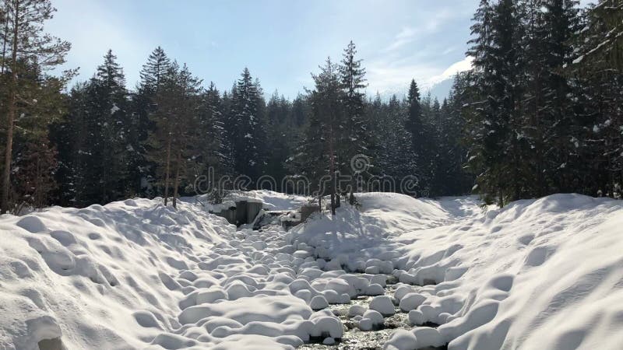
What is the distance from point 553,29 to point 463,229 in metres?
11.5

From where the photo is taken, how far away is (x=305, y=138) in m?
25.8

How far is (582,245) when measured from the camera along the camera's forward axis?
6.62 m

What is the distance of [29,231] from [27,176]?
15662mm

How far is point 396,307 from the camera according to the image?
9.46 meters

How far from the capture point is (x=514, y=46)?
19656mm

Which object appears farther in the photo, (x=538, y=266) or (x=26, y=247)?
(x=538, y=266)

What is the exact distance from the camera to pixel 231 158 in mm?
50250

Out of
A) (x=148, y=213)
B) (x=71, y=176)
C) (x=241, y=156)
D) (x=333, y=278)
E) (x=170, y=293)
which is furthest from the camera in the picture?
(x=241, y=156)

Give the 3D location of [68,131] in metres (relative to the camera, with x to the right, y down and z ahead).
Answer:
(-23.65, -4.28, 36.81)

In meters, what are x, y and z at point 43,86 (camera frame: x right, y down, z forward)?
(-10.04, -3.31, 14.18)

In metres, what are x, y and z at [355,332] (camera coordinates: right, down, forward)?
(0.91, 3.26, 7.84)

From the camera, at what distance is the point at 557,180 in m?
18.3

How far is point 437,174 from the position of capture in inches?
2048

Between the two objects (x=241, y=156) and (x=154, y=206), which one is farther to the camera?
(x=241, y=156)

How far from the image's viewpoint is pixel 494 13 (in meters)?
20.0

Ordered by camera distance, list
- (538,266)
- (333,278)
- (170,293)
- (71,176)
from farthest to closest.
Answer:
(71,176), (333,278), (170,293), (538,266)

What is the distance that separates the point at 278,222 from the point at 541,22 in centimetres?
2136

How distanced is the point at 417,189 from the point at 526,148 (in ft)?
111

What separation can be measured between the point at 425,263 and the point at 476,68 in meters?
12.7

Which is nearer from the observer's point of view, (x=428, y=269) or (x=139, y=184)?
(x=428, y=269)

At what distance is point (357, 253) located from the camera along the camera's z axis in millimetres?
16547

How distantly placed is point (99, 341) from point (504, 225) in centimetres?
1179
